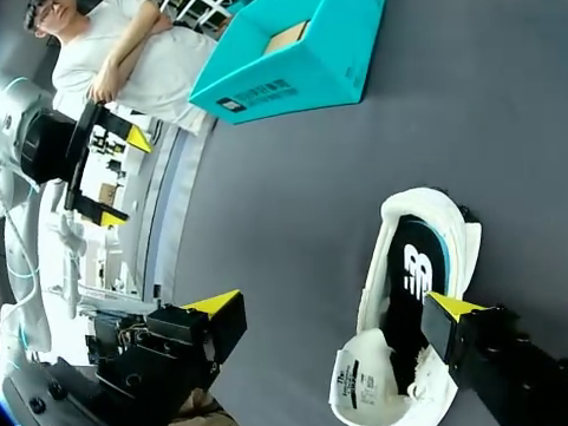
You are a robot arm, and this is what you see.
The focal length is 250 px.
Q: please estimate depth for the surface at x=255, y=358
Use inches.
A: 15.0 in
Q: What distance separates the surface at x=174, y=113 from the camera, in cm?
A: 81.3 cm
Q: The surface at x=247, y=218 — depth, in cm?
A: 46.0 cm
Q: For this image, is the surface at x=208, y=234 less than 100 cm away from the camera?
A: yes
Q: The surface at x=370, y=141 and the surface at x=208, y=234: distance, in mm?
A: 415 mm
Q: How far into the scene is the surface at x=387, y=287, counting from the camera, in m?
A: 0.189 m
